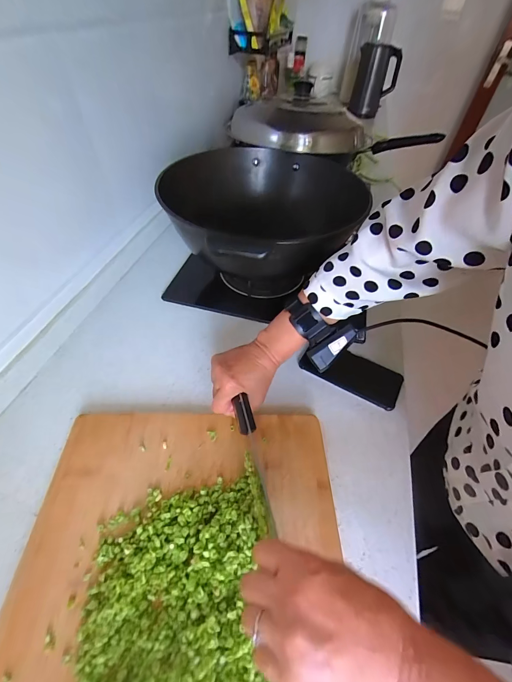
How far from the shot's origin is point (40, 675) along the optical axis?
0.272 meters

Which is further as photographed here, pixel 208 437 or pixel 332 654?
pixel 208 437

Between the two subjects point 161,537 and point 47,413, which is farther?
point 47,413

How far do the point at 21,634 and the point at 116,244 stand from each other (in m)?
0.614

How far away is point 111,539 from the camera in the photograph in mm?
338

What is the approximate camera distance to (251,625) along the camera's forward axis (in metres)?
0.218

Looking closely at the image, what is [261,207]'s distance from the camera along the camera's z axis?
0.731 metres

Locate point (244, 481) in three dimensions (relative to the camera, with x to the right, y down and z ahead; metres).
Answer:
(-0.014, 0.173, 0.376)

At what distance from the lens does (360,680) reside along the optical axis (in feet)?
0.607

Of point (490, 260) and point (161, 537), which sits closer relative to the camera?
point (490, 260)

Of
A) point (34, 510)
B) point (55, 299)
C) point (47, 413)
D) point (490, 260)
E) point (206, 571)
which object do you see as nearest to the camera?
point (490, 260)

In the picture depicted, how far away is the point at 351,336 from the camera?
404 mm

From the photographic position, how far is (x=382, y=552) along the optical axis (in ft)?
1.192

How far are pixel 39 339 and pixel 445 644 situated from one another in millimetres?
593

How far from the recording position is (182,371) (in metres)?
0.523

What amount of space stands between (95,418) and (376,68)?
5.794 feet

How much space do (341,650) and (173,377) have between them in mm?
398

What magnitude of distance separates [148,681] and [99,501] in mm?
170

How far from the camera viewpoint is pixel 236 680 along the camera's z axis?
268 millimetres

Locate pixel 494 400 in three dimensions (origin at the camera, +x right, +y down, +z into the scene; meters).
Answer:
(0.211, 0.053, 0.272)

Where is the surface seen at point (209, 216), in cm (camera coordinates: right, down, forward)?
(-11.3, -30.1, 74.1)

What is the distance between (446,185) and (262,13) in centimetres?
120.2

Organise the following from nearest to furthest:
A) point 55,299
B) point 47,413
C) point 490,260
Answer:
point 490,260
point 47,413
point 55,299
